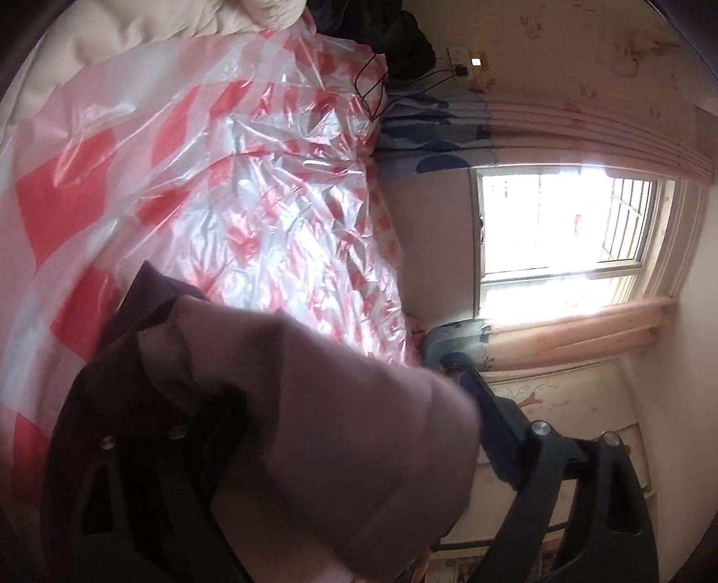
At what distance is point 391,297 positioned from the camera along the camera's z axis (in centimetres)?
104.0

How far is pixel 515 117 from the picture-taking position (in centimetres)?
69.4

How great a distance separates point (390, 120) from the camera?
0.815 metres

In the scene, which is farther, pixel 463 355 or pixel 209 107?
pixel 463 355

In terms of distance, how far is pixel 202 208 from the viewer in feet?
0.871

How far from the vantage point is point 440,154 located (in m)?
0.858

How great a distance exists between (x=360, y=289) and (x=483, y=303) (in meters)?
0.993

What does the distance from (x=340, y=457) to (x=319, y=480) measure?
11 mm

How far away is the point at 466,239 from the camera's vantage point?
3.899 feet

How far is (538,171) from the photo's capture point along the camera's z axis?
39.78 inches

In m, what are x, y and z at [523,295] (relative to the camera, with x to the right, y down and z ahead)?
(0.991, -0.050, 1.461)

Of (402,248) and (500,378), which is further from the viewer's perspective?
(500,378)

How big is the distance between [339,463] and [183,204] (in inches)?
11.01

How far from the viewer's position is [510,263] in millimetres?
1383

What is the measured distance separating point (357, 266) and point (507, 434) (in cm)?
73.9

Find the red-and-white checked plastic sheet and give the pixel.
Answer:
[251,189]

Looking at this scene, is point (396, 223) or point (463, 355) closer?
point (396, 223)

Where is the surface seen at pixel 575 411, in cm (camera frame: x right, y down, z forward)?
(167.1, 82.3, 154.0)
